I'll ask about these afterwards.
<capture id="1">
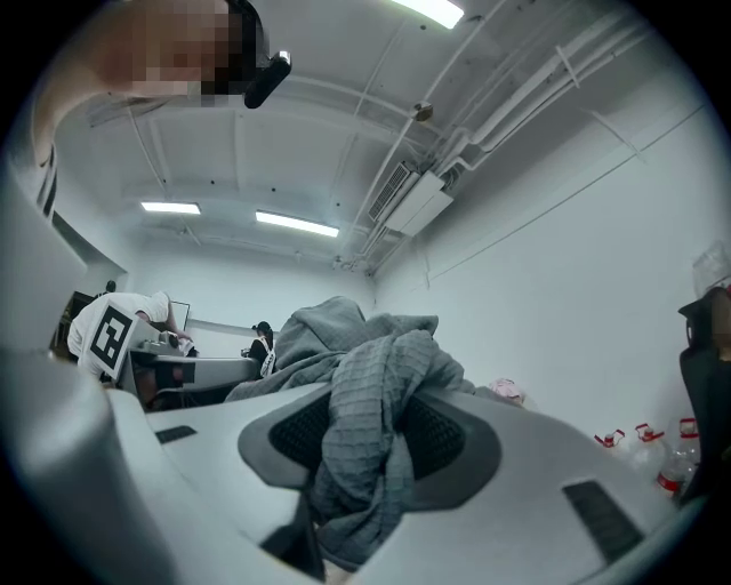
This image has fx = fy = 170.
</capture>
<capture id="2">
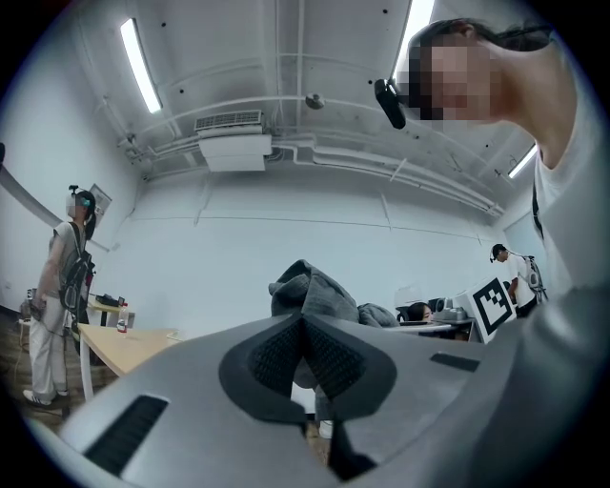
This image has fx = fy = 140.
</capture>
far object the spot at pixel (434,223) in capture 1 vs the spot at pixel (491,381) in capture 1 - The spot at pixel (434,223) in capture 1
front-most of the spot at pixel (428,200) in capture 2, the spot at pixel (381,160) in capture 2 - The spot at pixel (381,160) in capture 2
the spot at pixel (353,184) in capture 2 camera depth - 2.15 m
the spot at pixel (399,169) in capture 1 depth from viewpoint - 1.68 m
